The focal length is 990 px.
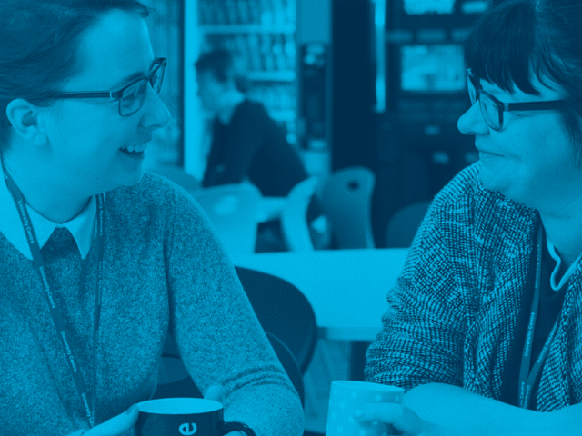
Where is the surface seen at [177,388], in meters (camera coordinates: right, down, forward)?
(-0.19, 0.28, 1.64)

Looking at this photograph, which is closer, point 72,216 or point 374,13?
point 72,216

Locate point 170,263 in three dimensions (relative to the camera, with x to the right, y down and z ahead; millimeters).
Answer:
(-177, 68, 1461)

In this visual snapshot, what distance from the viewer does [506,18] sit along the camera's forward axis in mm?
1323

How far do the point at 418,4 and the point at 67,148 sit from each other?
251 inches

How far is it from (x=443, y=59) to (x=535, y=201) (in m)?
6.16

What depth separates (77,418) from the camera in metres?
1.41

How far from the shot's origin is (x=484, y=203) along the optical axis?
4.86 ft

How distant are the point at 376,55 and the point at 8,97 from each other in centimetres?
639

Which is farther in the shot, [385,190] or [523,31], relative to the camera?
[385,190]

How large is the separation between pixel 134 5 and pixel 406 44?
6.25 meters

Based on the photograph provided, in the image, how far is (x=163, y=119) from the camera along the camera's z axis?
136 cm

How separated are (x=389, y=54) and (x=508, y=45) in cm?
628

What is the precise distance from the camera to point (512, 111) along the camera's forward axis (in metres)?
1.31

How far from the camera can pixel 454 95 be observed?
24.1 ft

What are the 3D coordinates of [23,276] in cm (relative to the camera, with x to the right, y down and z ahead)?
(-37, 8, 137)

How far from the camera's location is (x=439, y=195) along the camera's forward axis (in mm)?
1512

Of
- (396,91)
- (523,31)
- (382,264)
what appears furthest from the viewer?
(396,91)

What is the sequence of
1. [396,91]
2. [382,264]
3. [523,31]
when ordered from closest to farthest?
[523,31] → [382,264] → [396,91]

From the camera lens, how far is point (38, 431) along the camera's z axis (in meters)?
1.38

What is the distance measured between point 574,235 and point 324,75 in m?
6.59

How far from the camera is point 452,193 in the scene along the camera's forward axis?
59.7 inches

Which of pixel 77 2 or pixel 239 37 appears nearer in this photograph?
pixel 77 2
